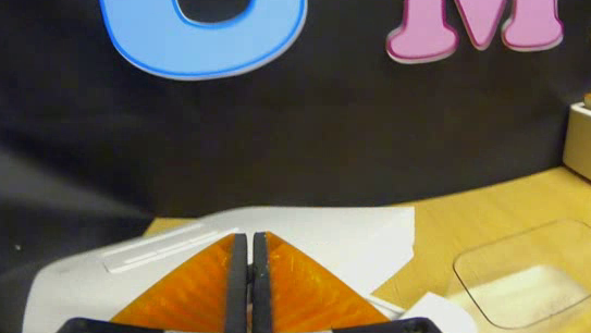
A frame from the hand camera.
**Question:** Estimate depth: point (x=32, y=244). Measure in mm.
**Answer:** 538

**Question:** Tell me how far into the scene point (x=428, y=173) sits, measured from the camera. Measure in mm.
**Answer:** 627

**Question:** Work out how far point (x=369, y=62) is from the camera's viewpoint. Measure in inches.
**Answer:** 18.7

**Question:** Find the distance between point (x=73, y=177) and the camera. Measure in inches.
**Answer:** 20.6

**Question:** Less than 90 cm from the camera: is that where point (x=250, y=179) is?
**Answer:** Yes

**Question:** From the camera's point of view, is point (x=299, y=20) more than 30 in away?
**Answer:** No

